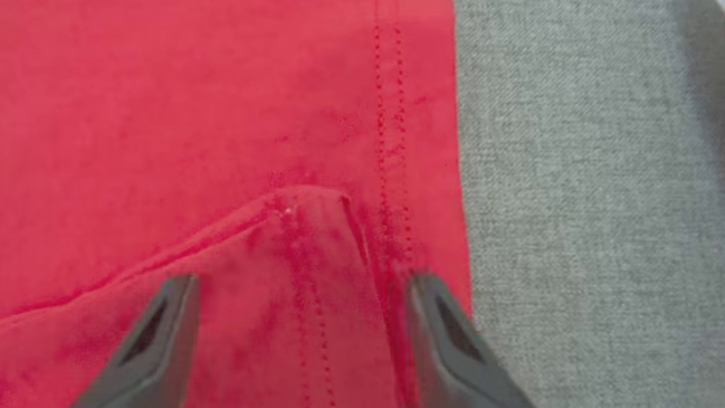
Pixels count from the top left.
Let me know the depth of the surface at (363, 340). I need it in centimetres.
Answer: ~11.1 cm
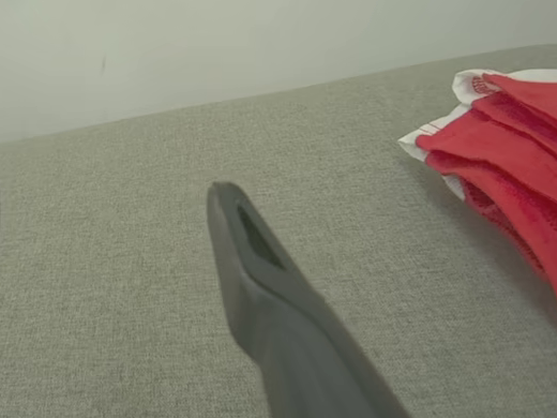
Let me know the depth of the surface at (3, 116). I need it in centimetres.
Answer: ~54.1 cm
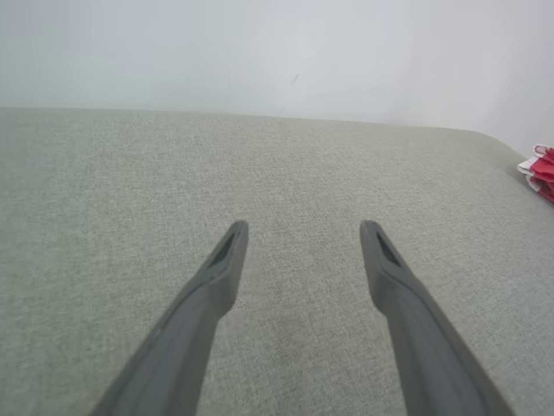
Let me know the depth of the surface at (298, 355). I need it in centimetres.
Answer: ~13.0 cm
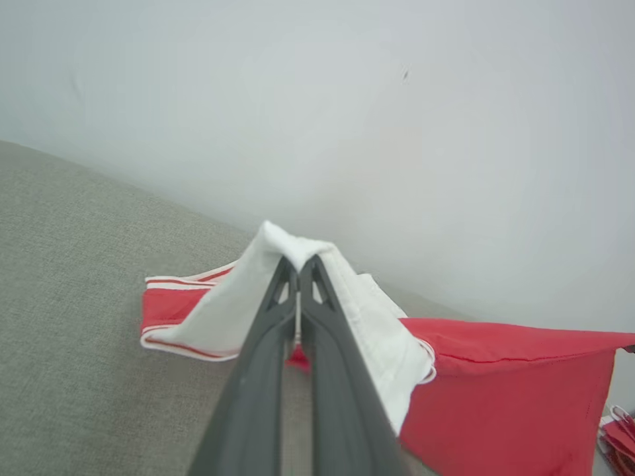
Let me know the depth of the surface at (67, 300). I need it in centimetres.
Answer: ~21.1 cm
